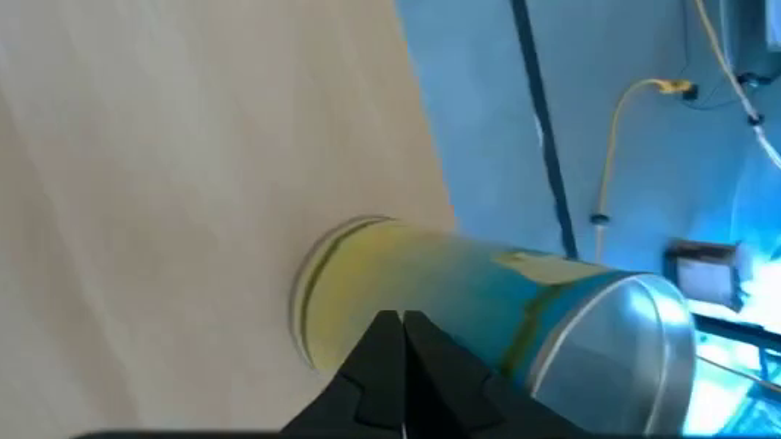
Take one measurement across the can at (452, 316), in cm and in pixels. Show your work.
Real size ≈ 11.7 cm
Edges: (294, 283), (694, 368)
Apparent size = √((694 − 294)² + (368 − 283)²) = 409 px
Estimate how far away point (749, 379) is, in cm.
294.7
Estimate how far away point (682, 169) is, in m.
2.175
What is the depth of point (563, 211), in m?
1.789
